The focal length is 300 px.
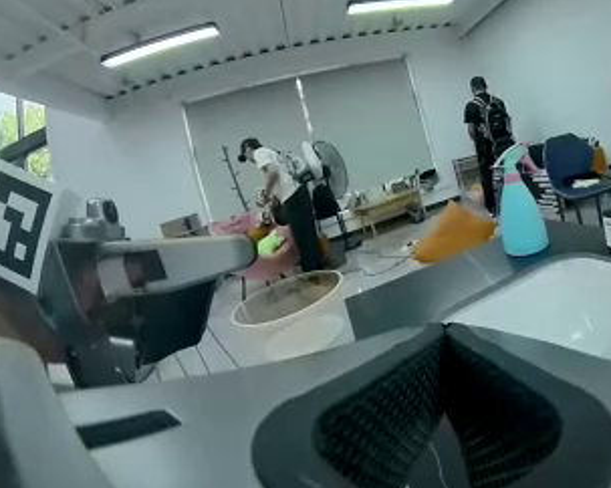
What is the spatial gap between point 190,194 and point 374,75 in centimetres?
334.8

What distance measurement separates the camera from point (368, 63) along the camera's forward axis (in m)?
4.187

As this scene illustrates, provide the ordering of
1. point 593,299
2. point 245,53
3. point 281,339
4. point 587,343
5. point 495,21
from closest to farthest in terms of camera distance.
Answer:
point 587,343 → point 593,299 → point 281,339 → point 495,21 → point 245,53

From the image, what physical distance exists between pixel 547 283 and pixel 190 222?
489.8 centimetres

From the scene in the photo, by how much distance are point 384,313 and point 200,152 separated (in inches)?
190.52

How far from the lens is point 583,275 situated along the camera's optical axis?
338 mm

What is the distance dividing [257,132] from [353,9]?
2498 mm

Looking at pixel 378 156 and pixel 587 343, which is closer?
pixel 587 343

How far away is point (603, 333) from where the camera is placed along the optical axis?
241mm

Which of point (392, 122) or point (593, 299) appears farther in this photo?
point (392, 122)

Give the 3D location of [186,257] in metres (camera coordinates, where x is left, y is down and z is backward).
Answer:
(0.078, 0.010, -0.215)

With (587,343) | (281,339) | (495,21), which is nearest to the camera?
(587,343)

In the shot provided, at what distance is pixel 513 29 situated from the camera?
103.99 inches

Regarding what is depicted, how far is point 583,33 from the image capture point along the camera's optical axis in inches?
65.37

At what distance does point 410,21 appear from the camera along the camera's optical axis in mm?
3582

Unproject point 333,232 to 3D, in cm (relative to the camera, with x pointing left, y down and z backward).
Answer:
(-43.2, -16.8, -495.1)

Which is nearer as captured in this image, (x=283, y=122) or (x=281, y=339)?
(x=281, y=339)

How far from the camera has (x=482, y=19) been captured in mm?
3114

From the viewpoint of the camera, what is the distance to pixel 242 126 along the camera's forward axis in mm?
4644

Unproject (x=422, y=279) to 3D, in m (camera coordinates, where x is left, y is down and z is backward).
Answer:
(-0.225, 0.078, -0.588)

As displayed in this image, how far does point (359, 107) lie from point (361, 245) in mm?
2111

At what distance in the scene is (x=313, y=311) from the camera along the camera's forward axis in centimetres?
155.9

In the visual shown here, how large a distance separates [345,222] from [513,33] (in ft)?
12.238
